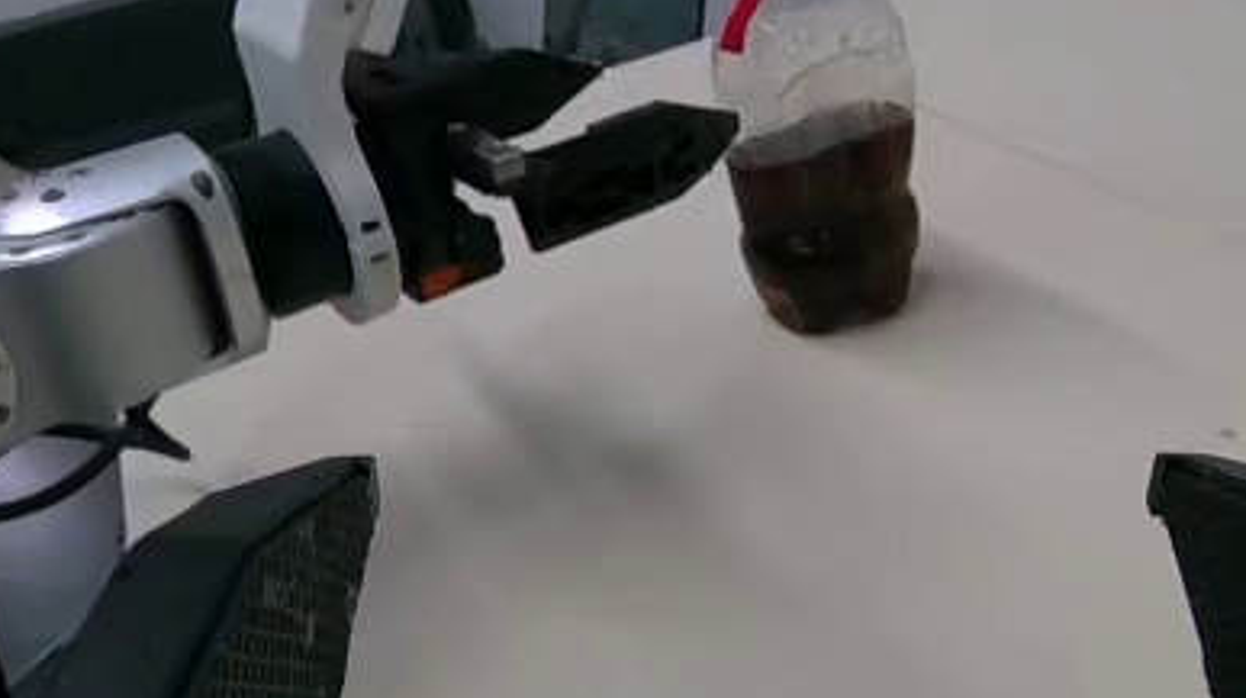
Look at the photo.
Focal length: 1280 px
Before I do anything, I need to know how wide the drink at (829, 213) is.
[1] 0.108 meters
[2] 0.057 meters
2
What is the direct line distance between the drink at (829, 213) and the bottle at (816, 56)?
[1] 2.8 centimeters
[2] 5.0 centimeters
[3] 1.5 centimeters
2
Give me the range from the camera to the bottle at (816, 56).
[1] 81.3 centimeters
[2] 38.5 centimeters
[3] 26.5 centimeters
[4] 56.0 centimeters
2
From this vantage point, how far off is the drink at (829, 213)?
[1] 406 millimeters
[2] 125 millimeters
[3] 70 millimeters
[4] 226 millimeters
1
